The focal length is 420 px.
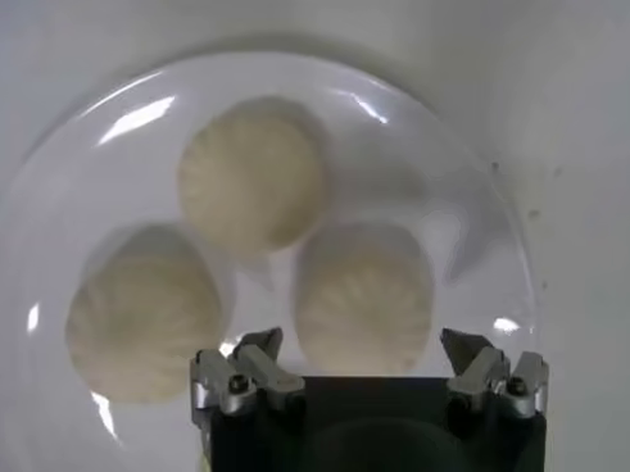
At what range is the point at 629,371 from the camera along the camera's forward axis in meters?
0.26

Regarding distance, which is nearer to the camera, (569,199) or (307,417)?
(307,417)

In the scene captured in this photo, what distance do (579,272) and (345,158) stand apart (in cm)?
16.7

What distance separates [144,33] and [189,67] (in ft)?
0.12

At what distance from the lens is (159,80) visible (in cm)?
23.9

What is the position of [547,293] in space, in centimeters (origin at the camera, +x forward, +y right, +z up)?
(25.6, 14.8, -3.6)

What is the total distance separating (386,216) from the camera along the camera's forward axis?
250mm

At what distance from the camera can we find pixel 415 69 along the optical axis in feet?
0.83

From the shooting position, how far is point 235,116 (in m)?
0.24

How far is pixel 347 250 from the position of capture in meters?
0.25

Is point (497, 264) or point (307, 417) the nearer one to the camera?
point (307, 417)

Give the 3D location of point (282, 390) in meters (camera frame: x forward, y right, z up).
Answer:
(0.145, -0.011, -0.053)

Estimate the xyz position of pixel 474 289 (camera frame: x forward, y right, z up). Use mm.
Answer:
(247, 96, -32)

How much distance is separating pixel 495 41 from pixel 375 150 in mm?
106

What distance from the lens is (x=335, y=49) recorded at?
0.25 metres

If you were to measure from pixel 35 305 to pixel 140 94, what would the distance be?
13.0 cm

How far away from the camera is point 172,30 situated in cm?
24.8

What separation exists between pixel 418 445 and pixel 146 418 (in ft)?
0.60

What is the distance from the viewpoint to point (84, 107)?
0.806 ft

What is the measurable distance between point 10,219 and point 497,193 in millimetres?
278
